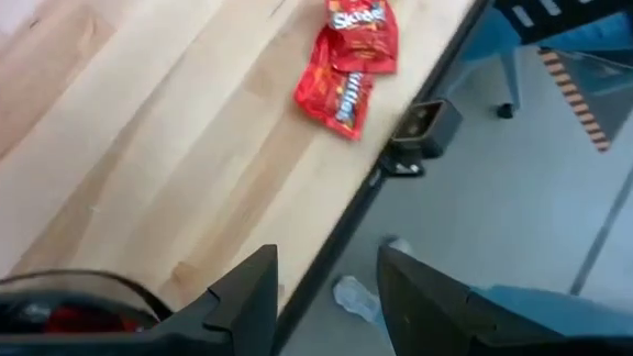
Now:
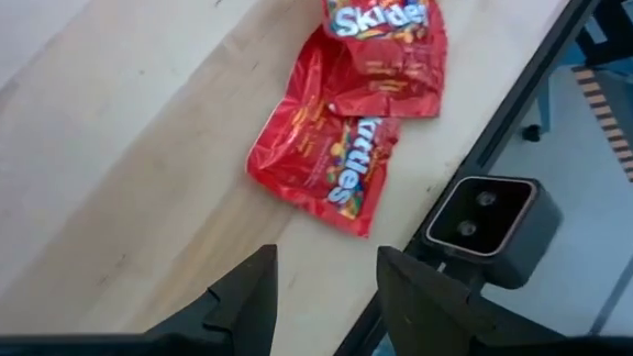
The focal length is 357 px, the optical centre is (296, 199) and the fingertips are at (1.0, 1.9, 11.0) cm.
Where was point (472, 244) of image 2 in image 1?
[413, 136]
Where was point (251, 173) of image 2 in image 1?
[295, 103]
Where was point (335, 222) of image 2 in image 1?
[340, 131]
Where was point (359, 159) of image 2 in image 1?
[352, 96]
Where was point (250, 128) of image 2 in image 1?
[292, 80]
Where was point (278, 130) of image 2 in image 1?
[307, 80]
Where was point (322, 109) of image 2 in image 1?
[330, 68]
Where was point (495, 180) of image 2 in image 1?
[427, 104]
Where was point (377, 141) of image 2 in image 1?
[361, 86]
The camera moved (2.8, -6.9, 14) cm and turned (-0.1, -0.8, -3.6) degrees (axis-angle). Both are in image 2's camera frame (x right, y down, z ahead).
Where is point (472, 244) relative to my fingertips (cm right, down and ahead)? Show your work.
Match in image 1: (413, 136)
Lens distortion: small
Corrected for the turn = (413, 136) rotated by (0.1, 0.8, 3.6) degrees = (422, 143)
Shift in y = 143 - 244 = -101 px
Pixels from centre = 143 - 199 = -56 px
Depth = (focal length × move down - pixels from centre × move ahead) / shift = (357 × (-6.9) - (-56) × 14) / (-101) = (-2463.3 - (-784)) / (-101) = -1679.3 / (-101) = 16.6 cm
Right of the camera = (x - centre x) × depth / focal length = (472 - 296) × 16.6 / 357 = 8.2 cm
Down from the camera = (y - centre y) × depth / focal length = (244 - 199) × 16.6 / 357 = 2.1 cm
Offset = (right, down, depth) - fingertips = (8.2, 2.1, 16.6) - (1.0, 1.9, 11.0) = (7.2, 0.2, 5.6) cm
Between the fingers? no
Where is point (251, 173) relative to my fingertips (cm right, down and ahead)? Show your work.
Match in image 1: (295, 103)
Lens distortion: small
Corrected for the turn = (295, 103) rotated by (0.1, 0.8, 3.6) degrees = (306, 103)
Shift in y = 103 - 173 = -70 px
Pixels from centre = 103 - 199 = -96 px
Depth = (focal length × move down - pixels from centre × move ahead) / shift = (357 × (-6.9) - (-96) × 14) / (-70) = (-2463.3 - (-1344)) / (-70) = -1119.3 / (-70) = 16.0 cm
Right of the camera = (x - centre x) × depth / focal length = (251 - 296) × 16.0 / 357 = -2.0 cm
Down from the camera = (y - centre y) × depth / focal length = (173 - 199) × 16.0 / 357 = -1.2 cm
Offset = (right, down, depth) - fingertips = (-2.0, -1.2, 16.0) - (1.0, 1.9, 11.0) = (-3.0, -3.1, 5.0) cm
Between the fingers? no
